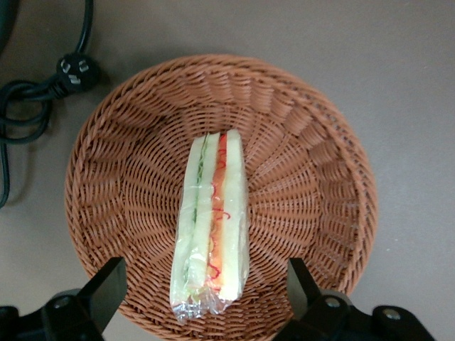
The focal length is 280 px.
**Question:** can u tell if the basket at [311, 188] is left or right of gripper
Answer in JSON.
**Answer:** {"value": "right"}

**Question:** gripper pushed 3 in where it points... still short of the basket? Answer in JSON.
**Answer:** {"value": true}

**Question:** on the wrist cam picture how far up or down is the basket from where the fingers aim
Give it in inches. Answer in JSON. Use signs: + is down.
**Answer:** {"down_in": -0.7}

